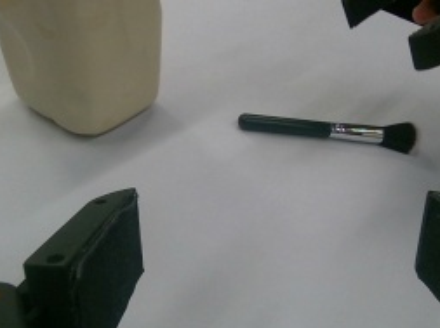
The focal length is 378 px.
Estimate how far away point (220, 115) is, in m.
0.303
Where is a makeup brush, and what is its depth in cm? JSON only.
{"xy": [325, 130], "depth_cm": 29.9}
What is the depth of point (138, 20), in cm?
22.4
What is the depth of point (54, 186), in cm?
22.4
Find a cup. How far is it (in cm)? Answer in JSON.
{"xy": [82, 59], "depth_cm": 20.9}
